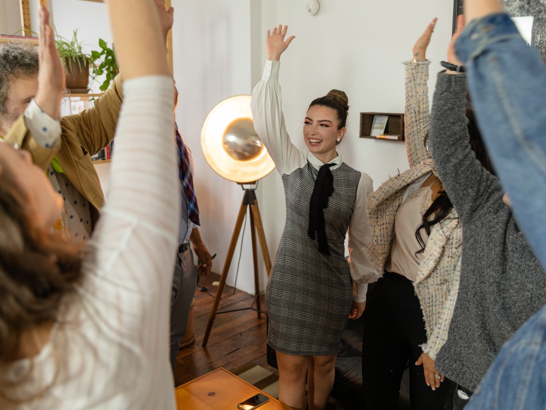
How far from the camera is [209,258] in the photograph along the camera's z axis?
240 cm

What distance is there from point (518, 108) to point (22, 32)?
4.80 m

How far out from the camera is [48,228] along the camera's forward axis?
553 millimetres

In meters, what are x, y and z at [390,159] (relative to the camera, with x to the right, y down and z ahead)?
(0.70, -0.27, 2.80)

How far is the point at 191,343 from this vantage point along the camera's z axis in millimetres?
3011

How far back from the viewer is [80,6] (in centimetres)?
454

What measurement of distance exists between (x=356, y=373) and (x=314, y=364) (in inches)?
10.1

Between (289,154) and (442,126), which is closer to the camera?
(442,126)

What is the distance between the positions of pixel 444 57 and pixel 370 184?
3.20 feet

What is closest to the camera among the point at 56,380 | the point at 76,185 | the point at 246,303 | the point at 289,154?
the point at 56,380

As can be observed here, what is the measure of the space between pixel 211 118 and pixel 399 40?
1.16m

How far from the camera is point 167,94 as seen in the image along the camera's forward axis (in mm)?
557

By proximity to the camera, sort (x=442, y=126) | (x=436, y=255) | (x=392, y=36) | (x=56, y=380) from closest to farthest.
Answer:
1. (x=56, y=380)
2. (x=442, y=126)
3. (x=436, y=255)
4. (x=392, y=36)

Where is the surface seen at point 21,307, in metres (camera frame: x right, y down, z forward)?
(-0.25, 0.10, 0.47)

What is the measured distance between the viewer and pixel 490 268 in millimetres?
1020

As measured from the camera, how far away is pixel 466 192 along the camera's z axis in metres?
1.06

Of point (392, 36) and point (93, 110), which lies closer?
point (93, 110)

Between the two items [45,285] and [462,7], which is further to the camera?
[462,7]

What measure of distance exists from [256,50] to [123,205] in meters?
3.04

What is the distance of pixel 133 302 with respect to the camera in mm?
490

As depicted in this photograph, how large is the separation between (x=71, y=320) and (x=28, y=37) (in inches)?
95.8

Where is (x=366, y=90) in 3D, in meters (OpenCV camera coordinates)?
(0.57, -0.70, 2.85)

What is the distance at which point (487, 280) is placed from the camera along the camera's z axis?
103 centimetres
